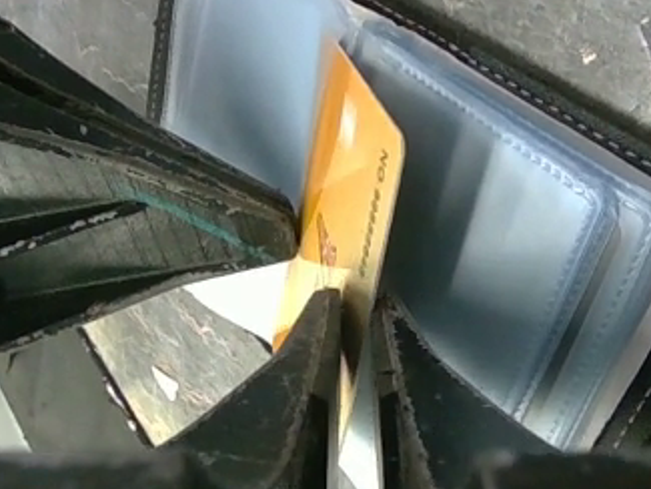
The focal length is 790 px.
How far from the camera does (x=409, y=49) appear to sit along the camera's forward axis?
5.69 inches

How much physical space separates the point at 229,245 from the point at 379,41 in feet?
0.191

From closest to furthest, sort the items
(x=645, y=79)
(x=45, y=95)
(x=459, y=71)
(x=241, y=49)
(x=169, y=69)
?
(x=645, y=79) → (x=459, y=71) → (x=45, y=95) → (x=241, y=49) → (x=169, y=69)

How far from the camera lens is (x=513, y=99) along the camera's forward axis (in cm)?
13.1

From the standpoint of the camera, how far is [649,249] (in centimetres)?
11.2

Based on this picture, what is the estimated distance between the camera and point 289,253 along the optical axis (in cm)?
18.2

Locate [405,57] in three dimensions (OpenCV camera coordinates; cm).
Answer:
(1.5, -3.5, 14.4)

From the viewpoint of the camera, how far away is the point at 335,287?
0.154 m

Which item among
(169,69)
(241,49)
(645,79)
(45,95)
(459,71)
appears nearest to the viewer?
(645,79)

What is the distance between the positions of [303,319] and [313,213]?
46 millimetres

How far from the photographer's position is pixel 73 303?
0.601ft

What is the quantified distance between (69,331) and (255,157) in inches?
6.92

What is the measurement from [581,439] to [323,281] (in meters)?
0.059

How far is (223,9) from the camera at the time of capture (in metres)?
0.197

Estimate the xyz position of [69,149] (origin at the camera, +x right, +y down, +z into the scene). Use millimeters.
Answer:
(-51, -19, 158)

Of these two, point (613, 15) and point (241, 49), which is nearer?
point (613, 15)

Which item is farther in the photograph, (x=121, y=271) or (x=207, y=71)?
(x=207, y=71)

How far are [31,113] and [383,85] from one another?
0.229 ft

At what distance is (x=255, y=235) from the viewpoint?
177 mm

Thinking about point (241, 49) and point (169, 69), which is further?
point (169, 69)

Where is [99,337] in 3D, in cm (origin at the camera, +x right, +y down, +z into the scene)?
(-8.9, 3.7, 31.7)

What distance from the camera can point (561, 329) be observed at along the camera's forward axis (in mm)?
128

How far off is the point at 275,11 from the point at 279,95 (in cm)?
1.9
